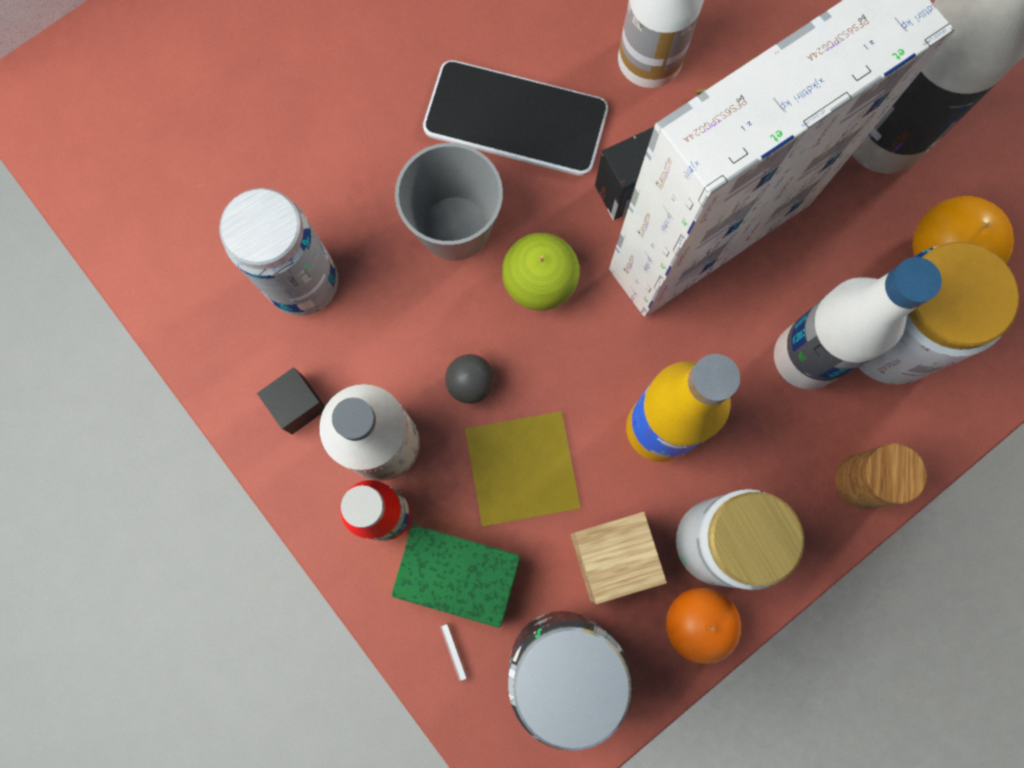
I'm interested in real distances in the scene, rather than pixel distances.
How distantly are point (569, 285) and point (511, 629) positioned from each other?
29.4 centimetres

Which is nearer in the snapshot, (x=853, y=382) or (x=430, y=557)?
(x=430, y=557)

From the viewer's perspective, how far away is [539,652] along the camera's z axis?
25.15 inches

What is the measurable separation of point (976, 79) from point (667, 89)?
0.28 meters

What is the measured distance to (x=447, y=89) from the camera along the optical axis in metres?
0.87

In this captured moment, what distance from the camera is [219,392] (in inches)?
32.37

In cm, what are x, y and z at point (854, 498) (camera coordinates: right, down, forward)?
(28.5, 9.5, 77.6)

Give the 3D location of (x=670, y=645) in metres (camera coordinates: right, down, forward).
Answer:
(0.133, 0.219, 0.781)

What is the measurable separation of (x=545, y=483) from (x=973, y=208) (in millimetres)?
426

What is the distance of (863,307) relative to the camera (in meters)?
0.65

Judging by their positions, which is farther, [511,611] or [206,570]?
[206,570]

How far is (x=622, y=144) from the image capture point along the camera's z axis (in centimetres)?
78.2

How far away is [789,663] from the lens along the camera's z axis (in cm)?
147.9

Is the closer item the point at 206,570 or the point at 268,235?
the point at 268,235

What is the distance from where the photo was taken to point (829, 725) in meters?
1.46

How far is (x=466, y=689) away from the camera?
2.543ft

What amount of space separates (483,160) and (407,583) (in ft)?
1.16
